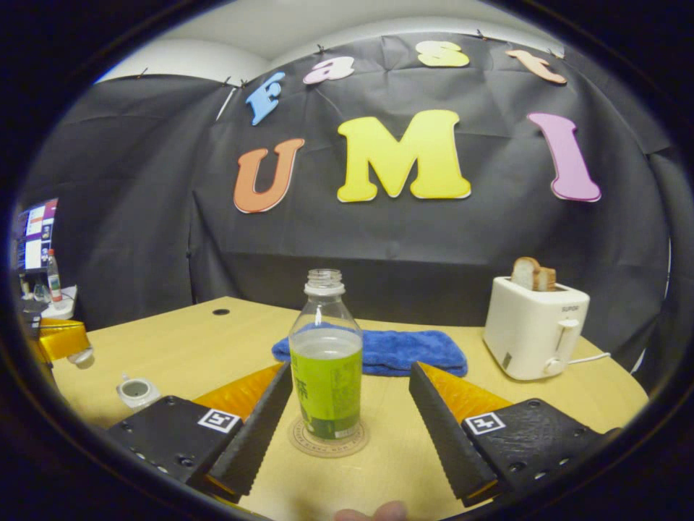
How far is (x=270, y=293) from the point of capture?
77.1cm

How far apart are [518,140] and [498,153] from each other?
0.087 metres

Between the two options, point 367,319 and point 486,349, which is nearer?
point 486,349

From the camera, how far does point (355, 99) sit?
0.641 metres

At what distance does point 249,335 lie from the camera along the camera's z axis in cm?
50.1

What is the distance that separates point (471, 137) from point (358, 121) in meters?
0.358

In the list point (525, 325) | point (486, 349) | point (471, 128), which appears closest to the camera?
point (525, 325)

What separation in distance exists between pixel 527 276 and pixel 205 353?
0.653 m

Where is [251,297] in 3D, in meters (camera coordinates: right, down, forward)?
(-0.365, 0.155, 0.821)

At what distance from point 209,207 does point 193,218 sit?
163mm

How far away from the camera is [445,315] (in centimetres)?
54.9

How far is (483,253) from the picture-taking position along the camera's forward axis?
47.7 centimetres

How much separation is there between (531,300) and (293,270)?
0.637 m

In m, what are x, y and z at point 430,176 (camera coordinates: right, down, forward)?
(0.210, -0.245, 0.531)

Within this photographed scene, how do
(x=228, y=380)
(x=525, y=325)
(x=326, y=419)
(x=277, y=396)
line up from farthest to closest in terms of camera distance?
(x=228, y=380) > (x=525, y=325) > (x=326, y=419) > (x=277, y=396)

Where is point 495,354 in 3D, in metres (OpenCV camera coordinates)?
(0.286, 0.206, 0.347)

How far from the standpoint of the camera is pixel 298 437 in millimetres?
182

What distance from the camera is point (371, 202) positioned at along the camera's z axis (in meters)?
0.604

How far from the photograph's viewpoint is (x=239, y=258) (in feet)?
2.716

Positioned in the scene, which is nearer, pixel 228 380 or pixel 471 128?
pixel 228 380

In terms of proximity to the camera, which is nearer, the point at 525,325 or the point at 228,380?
the point at 525,325

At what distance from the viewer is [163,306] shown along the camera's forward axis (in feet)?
2.881

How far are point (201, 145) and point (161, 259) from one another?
75.8 centimetres
